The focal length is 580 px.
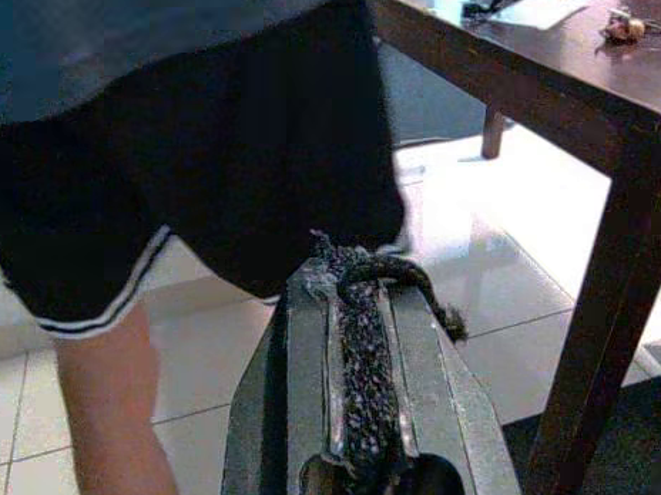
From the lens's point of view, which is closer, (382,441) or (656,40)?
(382,441)

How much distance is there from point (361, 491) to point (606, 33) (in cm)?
55.8

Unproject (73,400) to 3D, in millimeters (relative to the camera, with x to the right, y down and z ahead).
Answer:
(-244, 145, 538)

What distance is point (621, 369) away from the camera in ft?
1.78

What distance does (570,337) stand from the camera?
21.38 inches

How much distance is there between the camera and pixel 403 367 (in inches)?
3.11

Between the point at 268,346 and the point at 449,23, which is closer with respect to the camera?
the point at 268,346

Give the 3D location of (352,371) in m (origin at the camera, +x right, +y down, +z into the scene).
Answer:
(0.003, 0.017, 0.081)

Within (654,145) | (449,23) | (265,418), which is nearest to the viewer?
(265,418)

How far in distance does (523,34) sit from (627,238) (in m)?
0.21

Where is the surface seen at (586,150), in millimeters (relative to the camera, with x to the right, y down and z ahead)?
(202, -79, 470)

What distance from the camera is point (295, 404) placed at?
0.250 ft

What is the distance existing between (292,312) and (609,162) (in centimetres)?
43.6

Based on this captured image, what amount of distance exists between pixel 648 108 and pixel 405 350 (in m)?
0.40

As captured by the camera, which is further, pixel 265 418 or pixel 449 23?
pixel 449 23

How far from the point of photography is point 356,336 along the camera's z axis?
0.08 meters

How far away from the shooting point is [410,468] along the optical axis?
0.07 m

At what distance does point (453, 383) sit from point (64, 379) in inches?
21.13

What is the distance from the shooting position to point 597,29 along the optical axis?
1.758ft

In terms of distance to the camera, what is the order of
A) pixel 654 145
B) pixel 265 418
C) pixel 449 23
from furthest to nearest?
pixel 449 23 > pixel 654 145 > pixel 265 418

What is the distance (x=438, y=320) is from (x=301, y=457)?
0.098 ft

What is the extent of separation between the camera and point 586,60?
1.567 feet

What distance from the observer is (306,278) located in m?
0.08
